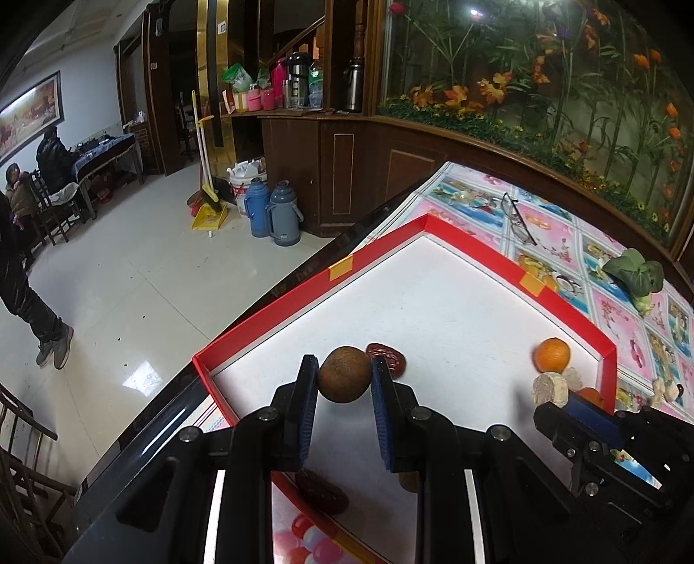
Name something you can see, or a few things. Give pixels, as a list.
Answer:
- wrinkled dark-red date (387, 359)

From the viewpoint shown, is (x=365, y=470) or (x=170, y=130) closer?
(x=365, y=470)

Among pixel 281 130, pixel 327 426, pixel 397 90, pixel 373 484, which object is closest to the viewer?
pixel 373 484

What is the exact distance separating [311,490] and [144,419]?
13.2 cm

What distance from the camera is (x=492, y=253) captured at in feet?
0.763

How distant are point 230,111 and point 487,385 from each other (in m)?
1.845

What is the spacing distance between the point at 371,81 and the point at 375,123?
0.732 ft

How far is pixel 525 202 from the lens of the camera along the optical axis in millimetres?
380

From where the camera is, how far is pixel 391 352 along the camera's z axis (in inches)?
6.15

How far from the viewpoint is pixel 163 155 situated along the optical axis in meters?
2.364

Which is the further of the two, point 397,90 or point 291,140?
point 291,140

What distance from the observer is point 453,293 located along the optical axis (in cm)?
22.0

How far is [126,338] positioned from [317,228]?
122.7cm

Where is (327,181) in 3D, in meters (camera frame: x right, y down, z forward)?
(-0.087, -0.584, 1.303)

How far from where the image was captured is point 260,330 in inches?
6.53

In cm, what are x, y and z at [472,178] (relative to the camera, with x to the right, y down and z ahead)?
(24.4, -22.0, 43.3)

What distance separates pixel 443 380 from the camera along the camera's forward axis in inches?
6.39

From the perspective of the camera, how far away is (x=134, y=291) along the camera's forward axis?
4.024 feet
